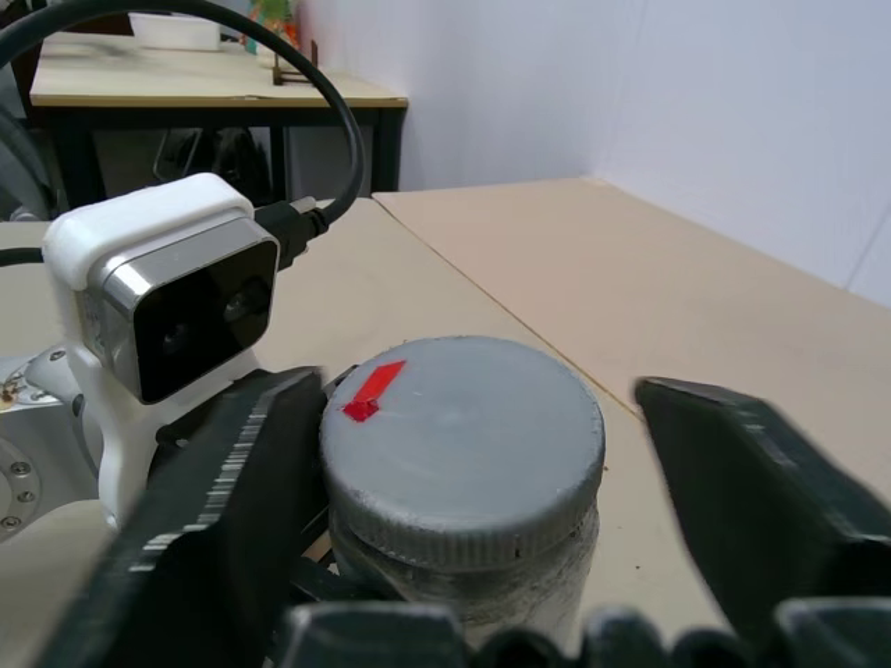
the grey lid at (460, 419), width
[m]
0.043 meters

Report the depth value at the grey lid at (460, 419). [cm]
8.9 centimeters

